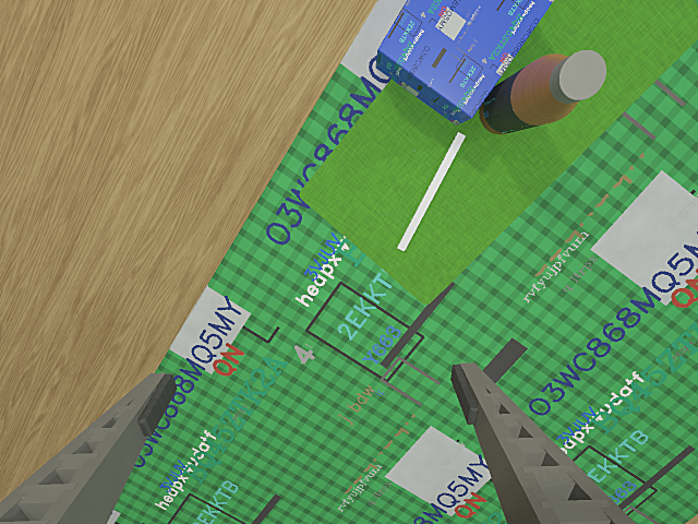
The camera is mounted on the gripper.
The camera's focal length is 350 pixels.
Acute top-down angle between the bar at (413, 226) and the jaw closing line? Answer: 63°.
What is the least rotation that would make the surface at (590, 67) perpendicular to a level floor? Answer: 90°.
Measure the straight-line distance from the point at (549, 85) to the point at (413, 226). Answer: 18.2 cm.
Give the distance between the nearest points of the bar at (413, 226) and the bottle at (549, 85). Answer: 2.1 cm.
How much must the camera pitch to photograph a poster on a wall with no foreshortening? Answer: 75°.
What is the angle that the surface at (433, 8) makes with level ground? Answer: 0°.
